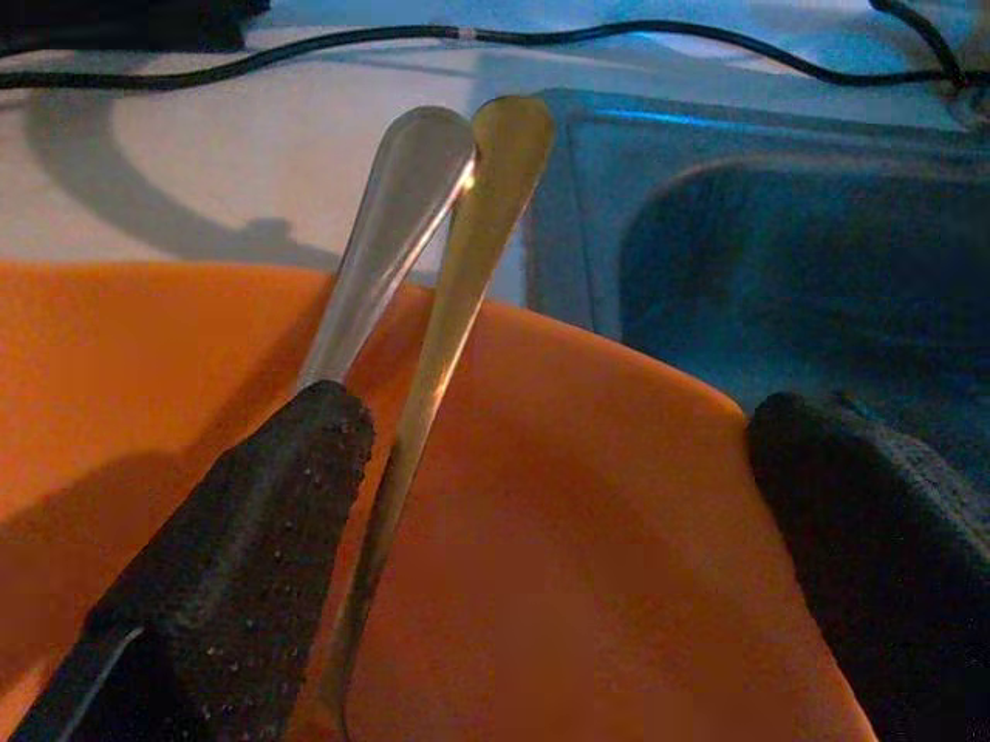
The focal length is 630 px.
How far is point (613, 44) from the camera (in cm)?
34.4
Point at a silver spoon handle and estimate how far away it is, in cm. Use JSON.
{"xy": [390, 217], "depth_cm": 11.0}
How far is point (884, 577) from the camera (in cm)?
7.1
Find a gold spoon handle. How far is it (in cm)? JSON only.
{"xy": [466, 232], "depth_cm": 10.9}
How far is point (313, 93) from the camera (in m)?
0.29
